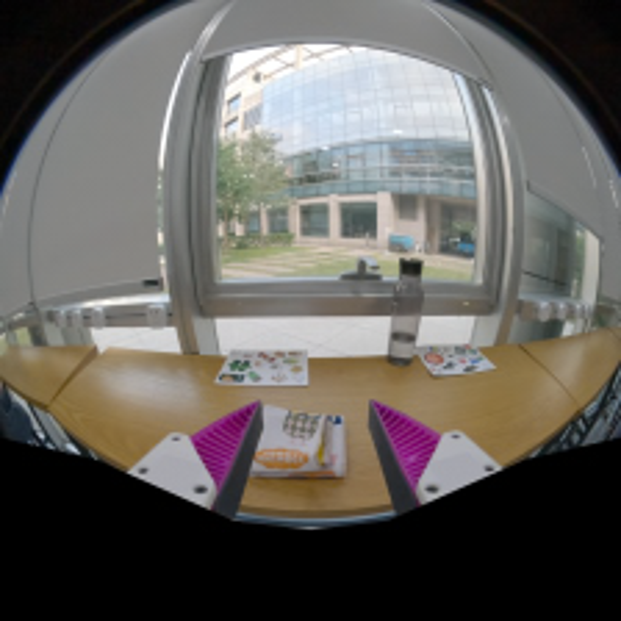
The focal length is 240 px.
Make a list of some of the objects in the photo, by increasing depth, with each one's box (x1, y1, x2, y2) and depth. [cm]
white snack package: [250, 405, 347, 477], 30.2 cm
clear water bottle: [388, 258, 424, 366], 50.7 cm
white sticker sheet: [416, 344, 496, 377], 54.9 cm
white sticker sheet: [216, 349, 310, 385], 56.1 cm

